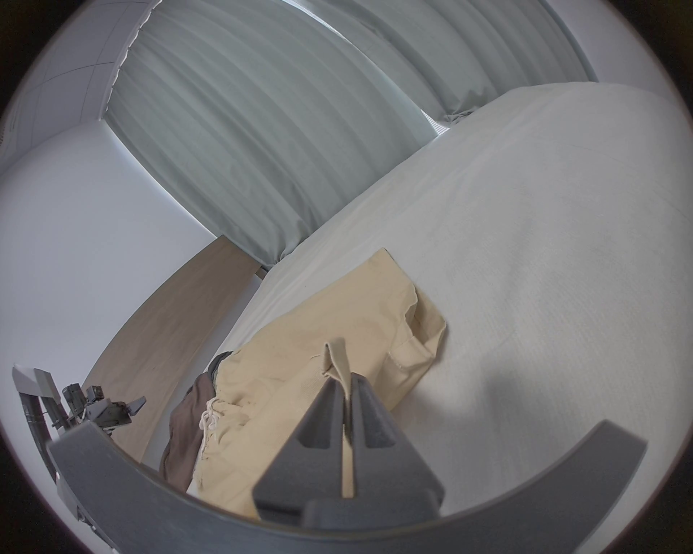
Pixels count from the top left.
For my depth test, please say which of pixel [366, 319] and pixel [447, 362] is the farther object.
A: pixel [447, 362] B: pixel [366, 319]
B: pixel [366, 319]
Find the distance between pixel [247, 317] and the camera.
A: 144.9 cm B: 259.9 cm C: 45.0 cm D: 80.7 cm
D: 80.7 cm
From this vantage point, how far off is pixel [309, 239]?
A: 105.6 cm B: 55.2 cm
A: 105.6 cm
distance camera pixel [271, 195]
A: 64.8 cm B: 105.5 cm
B: 105.5 cm
